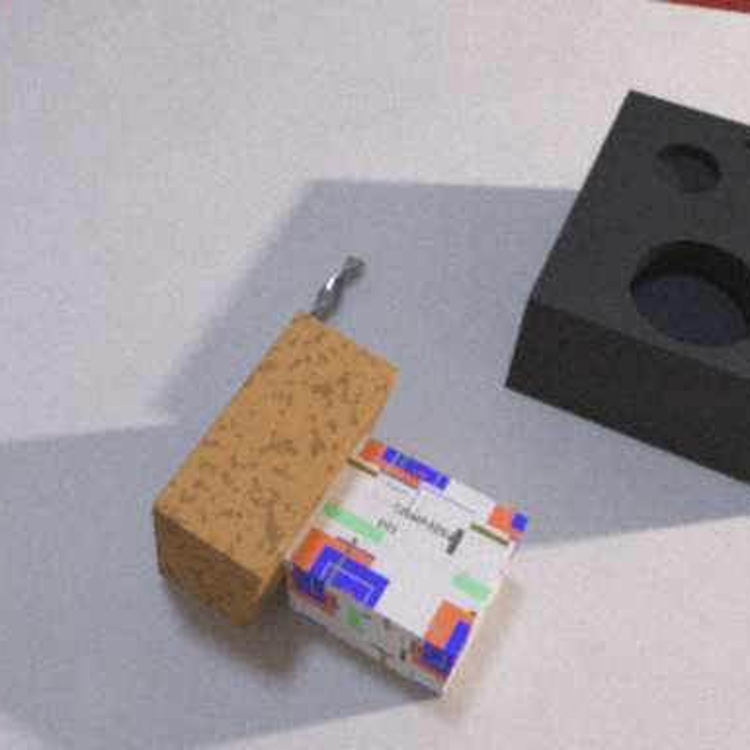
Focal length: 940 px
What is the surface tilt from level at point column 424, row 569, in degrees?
Roughly 0°

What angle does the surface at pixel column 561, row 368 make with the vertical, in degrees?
Roughly 0°

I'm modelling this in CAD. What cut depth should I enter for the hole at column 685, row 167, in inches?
Roughly 0.3in

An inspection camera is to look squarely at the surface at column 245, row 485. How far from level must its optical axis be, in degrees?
Roughly 80°

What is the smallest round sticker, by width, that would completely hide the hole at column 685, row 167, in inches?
Roughly 1.2in

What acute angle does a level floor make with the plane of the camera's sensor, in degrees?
Roughly 32°

